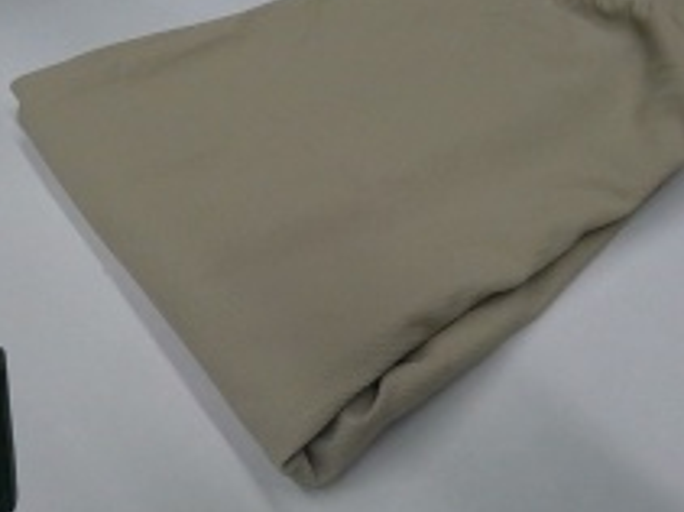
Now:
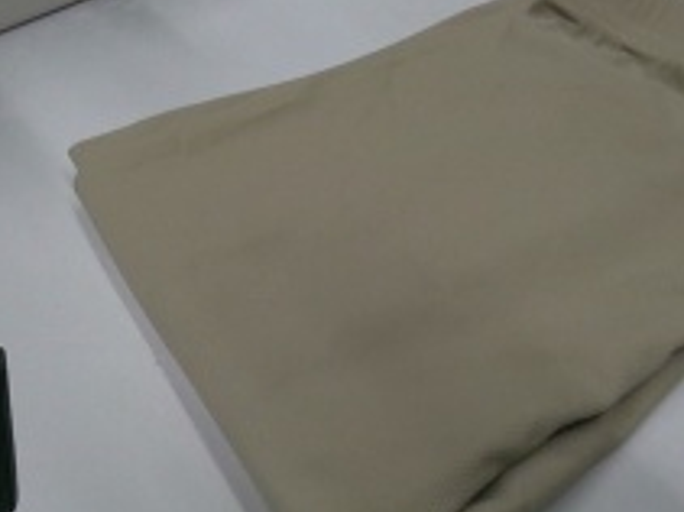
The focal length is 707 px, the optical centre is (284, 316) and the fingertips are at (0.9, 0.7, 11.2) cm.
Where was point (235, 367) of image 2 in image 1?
[178, 264]
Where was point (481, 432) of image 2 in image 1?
[406, 302]
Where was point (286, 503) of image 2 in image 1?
[229, 371]
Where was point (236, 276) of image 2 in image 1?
[177, 187]
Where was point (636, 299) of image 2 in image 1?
[546, 193]
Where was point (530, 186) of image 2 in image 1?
[449, 102]
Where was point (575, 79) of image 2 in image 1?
[491, 9]
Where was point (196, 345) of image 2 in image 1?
[141, 248]
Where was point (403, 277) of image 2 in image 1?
[333, 181]
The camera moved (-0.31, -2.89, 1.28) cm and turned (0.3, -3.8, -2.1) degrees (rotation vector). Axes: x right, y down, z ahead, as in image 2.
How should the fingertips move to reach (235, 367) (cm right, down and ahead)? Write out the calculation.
Match in image 1: (178, 264)
Lens distortion: small
Corrected for the turn = (178, 264) rotated by (-0.3, 3.8, 2.1) degrees = (227, 265)
Disparity in y = 265 − 367 = -102 px
Pixels from centre = 265 − 316 = -51 px
Depth = (focal length × move down − pixels from centre × move ahead) / disparity = (707 × (-2.89) − (-51) × 1.28) / (-102) = (-2043.23 − (-65.28)) / (-102) = -1977.95 / (-102) = 19.4 cm
Right of the camera = (x − centre x) × depth / focal length = (235 − 284) × 19.4 / 707 = -1.3 cm
Down from the camera = (y − centre y) × depth / focal length = (367 − 316) × 19.4 / 707 = 1.4 cm
From the fingertips = (right, down, depth) − fingertips = (-1.3, 1.4, 19.4) − (0.9, 0.7, 11.2) = (-2.2, 0.7, 8.2) cm
Between the fingers? no
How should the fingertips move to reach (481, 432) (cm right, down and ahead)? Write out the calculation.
Match in image 1: (406, 302)
Lens distortion: small
Corrected for the turn = (406, 302) rotated by (-0.3, 3.8, 2.1) degrees = (455, 311)
Disparity in y = 311 − 432 = -121 px
Pixels from centre = 311 − 316 = -5 px
Depth = (focal length × move down − pixels from centre × move ahead) / disparity = (707 × (-2.89) − (-5) × 1.28) / (-121) = (-2043.23 − (-6.4)) / (-121) = -2036.83 / (-121) = 16.8 cm
Right of the camera = (x − centre x) × depth / focal length = (481 − 284) × 16.8 / 707 = 4.7 cm
Down from the camera = (y − centre y) × depth / focal length = (432 − 316) × 16.8 / 707 = 2.8 cm
From the fingertips = (right, down, depth) − fingertips = (4.7, 2.8, 16.8) − (0.9, 0.7, 11.2) = (3.8, 2.1, 5.6) cm
Between the fingers? no
